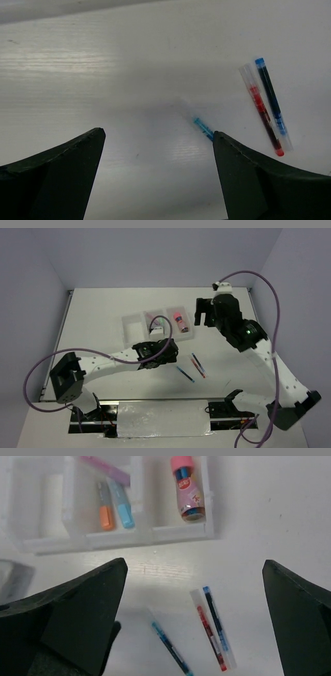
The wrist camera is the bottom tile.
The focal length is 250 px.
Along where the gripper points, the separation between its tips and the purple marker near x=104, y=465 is 306 mm.
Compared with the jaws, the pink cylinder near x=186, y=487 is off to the left.
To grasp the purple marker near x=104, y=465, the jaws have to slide left.
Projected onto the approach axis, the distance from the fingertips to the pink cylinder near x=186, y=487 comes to 264 mm.
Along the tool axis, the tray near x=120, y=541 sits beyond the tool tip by 194 mm.
